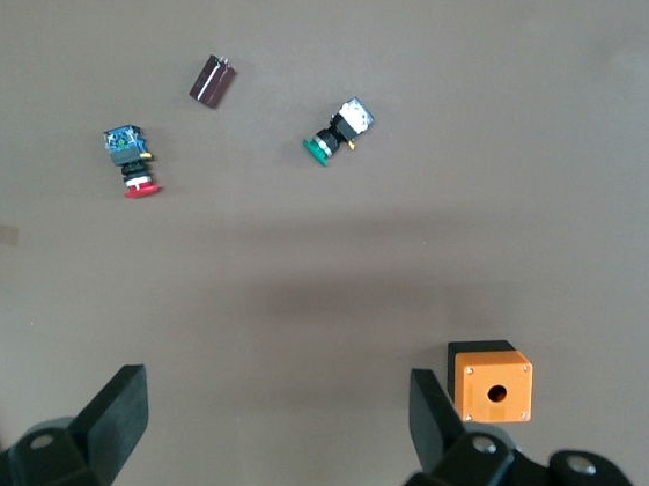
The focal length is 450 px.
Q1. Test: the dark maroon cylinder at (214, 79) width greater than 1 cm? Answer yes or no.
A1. yes

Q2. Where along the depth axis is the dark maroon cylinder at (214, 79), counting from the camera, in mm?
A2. approximately 490 mm

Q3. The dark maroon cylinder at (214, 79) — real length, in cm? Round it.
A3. approximately 5 cm

